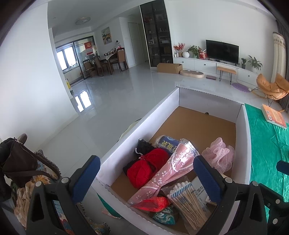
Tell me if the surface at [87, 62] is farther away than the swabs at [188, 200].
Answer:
yes
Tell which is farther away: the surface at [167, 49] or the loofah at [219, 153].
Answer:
the surface at [167, 49]
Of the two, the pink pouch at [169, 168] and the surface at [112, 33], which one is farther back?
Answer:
the surface at [112, 33]
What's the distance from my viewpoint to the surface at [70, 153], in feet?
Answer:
roughly 3 feet
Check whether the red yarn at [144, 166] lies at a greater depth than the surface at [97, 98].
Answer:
no
